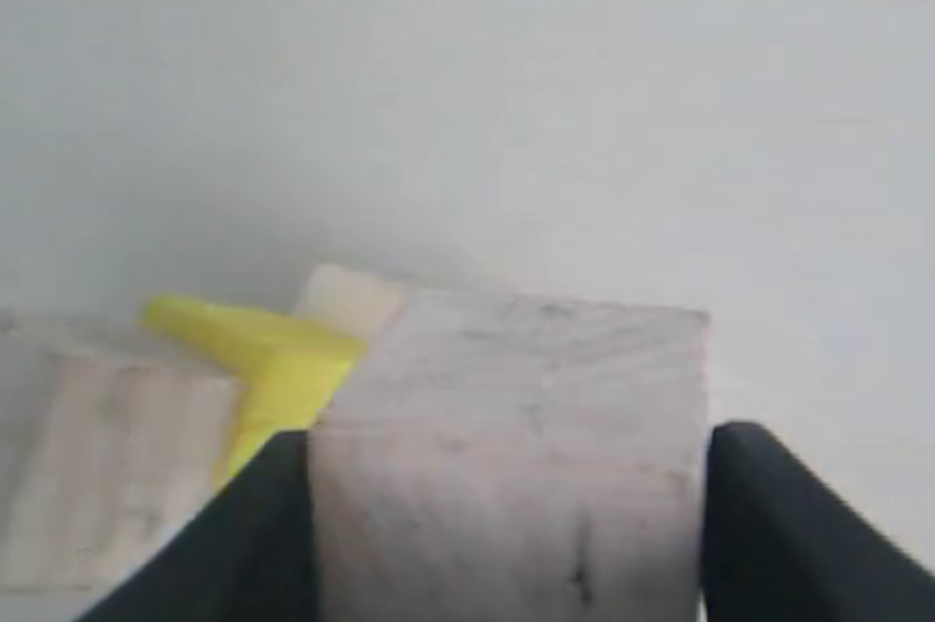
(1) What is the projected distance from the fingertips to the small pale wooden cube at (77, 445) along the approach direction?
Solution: ~10.1 centimeters.
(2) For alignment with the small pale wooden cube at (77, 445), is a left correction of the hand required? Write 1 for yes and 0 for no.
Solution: 1
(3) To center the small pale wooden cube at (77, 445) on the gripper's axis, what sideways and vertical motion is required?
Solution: Left by 9.3 centimeters / down by 5.6 centimeters.
